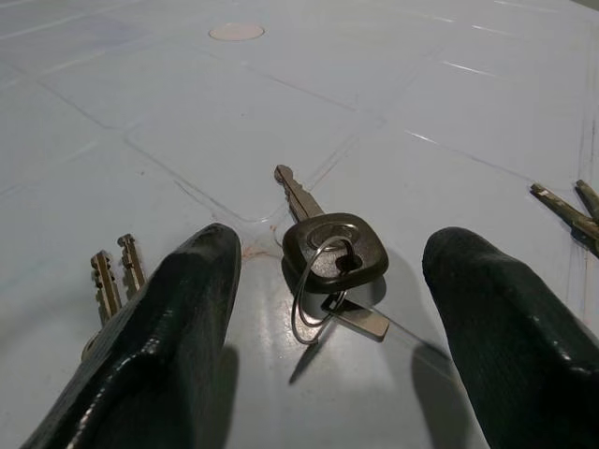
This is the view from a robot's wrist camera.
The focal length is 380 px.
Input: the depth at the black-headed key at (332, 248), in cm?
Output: 12.1 centimeters
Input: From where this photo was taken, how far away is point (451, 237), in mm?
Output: 96 millimeters
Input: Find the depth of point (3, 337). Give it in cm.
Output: 10.9 centimeters
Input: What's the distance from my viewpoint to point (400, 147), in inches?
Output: 7.2 inches
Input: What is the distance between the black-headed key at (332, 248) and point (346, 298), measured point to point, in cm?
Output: 1.7 centimeters
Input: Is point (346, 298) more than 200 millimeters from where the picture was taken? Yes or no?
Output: No
